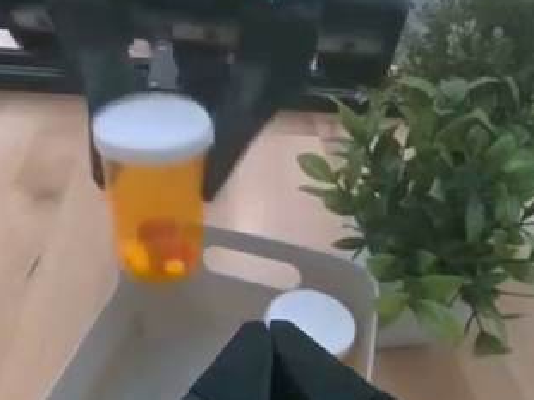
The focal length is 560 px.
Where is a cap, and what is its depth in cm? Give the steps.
Location: (303, 306)
Endpoints: (277, 299), (355, 336)
Size in pixels = sqrt((355 - 277)^2 + (336 - 299)^2) = 86 px
Physical size ≈ 4.3 cm
Distance from the camera = focal length * physical size / size in pixels = 560 * 4.3 / 86 = 28.0 cm
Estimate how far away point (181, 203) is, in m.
0.216
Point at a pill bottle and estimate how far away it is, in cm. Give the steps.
Location: (153, 126)
Endpoints: (151, 93), (151, 282)
Size in pixels = 282 - 93 = 189 px
Physical size ≈ 7.5 cm
Distance from the camera = focal length * physical size / size in pixels = 560 * 7.5 / 189 = 22.2 cm
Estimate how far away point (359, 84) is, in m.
0.258
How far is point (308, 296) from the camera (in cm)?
29.4
